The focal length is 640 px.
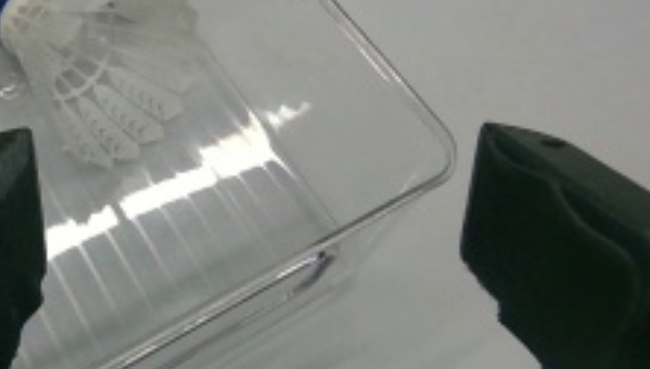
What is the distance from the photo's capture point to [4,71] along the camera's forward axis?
8.96 inches

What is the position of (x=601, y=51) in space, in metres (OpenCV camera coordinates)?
(0.120, -0.059, 0.307)

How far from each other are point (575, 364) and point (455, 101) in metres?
0.194

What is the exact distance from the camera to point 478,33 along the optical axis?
0.968 ft

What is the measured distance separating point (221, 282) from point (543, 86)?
165 mm

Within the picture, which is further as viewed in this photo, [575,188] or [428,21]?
[428,21]

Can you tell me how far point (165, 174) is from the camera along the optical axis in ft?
0.737

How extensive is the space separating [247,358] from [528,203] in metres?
0.130

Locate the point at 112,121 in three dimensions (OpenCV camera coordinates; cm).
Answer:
(-7.7, -2.3, 22.3)

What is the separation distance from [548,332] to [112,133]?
6.70 inches

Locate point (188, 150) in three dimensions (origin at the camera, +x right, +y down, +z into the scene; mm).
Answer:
(-51, -13, 232)

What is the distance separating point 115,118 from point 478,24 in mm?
167

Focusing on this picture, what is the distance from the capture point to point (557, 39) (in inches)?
11.97

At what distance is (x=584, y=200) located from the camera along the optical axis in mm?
89

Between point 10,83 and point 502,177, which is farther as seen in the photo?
point 10,83

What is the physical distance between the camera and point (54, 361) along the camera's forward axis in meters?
0.186

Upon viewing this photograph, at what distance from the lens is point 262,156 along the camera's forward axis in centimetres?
23.8

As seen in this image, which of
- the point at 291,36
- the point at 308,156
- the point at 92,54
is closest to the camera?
the point at 92,54

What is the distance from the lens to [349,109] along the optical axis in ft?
0.848

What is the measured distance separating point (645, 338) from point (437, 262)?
0.154 metres

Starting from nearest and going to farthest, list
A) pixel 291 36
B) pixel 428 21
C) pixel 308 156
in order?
pixel 308 156 → pixel 291 36 → pixel 428 21

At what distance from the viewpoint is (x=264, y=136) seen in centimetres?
24.3
